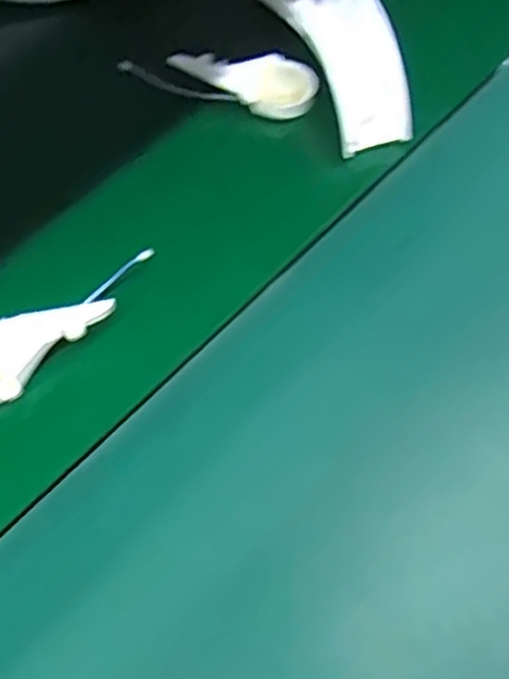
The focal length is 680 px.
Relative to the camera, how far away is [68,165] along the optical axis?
0.742 meters

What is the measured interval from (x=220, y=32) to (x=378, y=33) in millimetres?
311

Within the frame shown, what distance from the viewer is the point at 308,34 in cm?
44.6

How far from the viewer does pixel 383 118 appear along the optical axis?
44.4 centimetres

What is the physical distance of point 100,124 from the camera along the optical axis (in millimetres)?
717

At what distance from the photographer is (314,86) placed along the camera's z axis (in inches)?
18.45

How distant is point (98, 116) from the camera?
2.333 ft

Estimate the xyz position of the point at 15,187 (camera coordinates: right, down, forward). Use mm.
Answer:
(-262, -166, 750)

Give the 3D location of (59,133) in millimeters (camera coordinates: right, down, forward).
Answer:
(-205, -215, 725)

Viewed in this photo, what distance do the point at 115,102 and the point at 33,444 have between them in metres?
0.393

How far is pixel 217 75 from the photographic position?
1.536 feet

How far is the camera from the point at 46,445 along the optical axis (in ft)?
1.513

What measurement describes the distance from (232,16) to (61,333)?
0.468 m

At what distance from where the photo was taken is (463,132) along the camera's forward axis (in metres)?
0.455

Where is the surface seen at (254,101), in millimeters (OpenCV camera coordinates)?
(-1, -156, 462)

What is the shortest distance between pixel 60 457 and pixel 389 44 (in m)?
0.341
